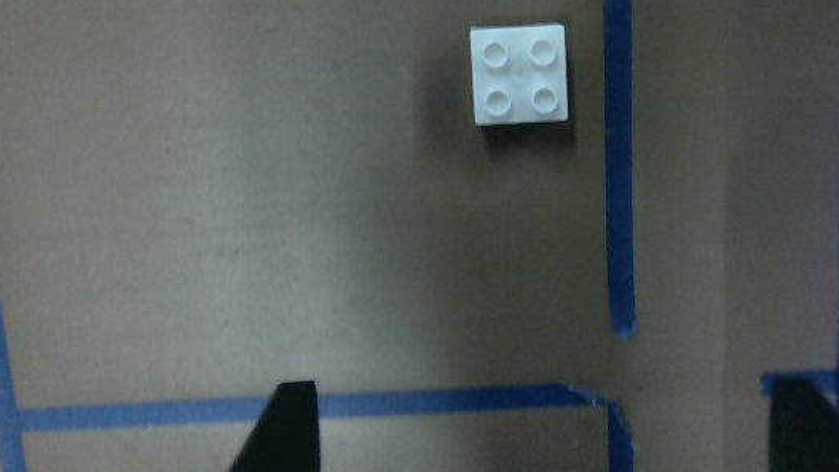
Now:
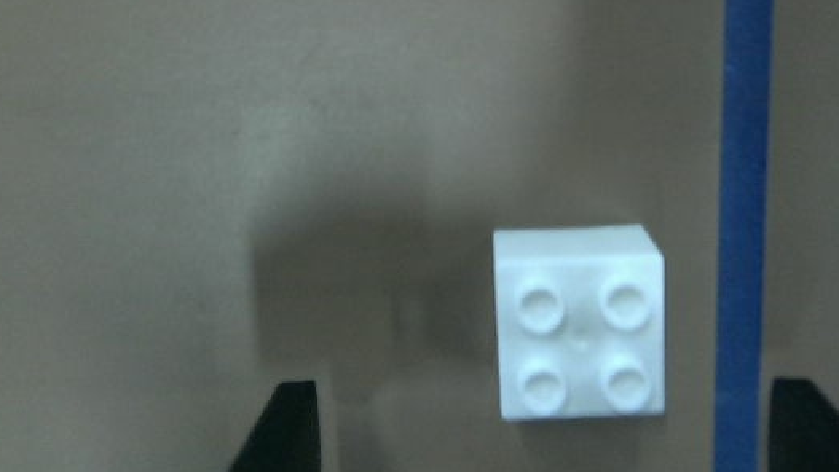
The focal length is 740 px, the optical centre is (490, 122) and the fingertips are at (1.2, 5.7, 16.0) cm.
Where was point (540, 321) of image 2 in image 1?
[495, 62]
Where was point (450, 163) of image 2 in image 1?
out of view
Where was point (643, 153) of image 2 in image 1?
out of view
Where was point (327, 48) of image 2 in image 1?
out of view
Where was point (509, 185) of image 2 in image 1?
out of view
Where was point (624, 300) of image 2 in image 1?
[542, 50]
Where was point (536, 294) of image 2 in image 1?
[493, 46]
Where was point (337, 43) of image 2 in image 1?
out of view
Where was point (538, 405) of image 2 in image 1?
[495, 112]
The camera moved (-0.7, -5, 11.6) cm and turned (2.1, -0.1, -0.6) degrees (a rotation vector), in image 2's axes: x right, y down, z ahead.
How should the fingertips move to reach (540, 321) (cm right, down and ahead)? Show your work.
Match in image 1: (495, 62)
Lens distortion: small
With the camera's turn undone = (495, 62) rotated by (-2.1, 0.1, 0.6) degrees = (497, 89)
Disparity in y = 89 - 321 = -232 px
Pixels from centre = 89 - 122 = -33 px
Depth = (focal length · move down - pixels from centre · move ahead) / disparity = (740 · (-5) - (-33) · 11.6) / (-232) = (-3700 - (-382.8)) / (-232) = -3317.2 / (-232) = 14.3 cm
Right of the camera = (x - centre x) · depth / focal length = (540 - 490) · 14.3 / 740 = 1.0 cm
Down from the camera = (y - centre y) · depth / focal length = (321 - 122) · 14.3 / 740 = 3.8 cm
Offset = (right, down, depth) - fingertips = (1.0, 3.8, 14.3) - (1.2, 5.7, 16.0) = (-0.2, -1.9, -1.7) cm
Between the fingers? no
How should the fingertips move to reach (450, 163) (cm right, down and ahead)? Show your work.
Match in image 1: out of view, so can't triangulate
Depth by eye ≈ 16.3 cm
Right of the camera = (x - centre x) · depth / focal length = (450 - 490) · 16.3 / 740 = -0.9 cm
Down from the camera = (y - centre y) · depth / focal length = (163 - 122) · 16.3 / 740 = 0.9 cm
Offset = (right, down, depth) - fingertips = (-0.9, 0.9, 16.3) - (1.2, 5.7, 16.0) = (-2.1, -4.8, 0.3) cm
Between the fingers? no
